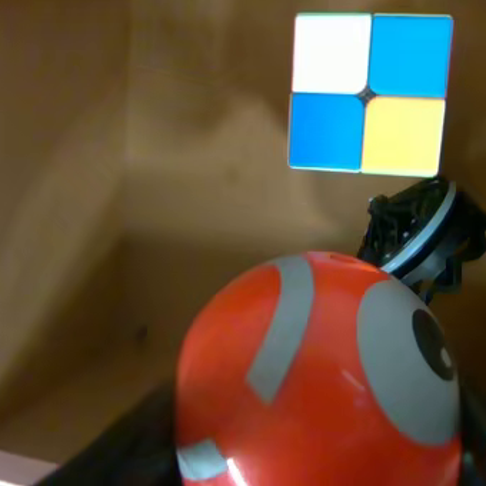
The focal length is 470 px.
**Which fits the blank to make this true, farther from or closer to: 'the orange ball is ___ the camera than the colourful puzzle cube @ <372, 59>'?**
Closer to

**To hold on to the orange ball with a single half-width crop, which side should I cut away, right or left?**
Left

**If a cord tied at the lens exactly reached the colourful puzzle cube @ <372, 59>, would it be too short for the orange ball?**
No

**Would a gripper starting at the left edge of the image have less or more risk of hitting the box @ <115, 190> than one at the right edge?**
More

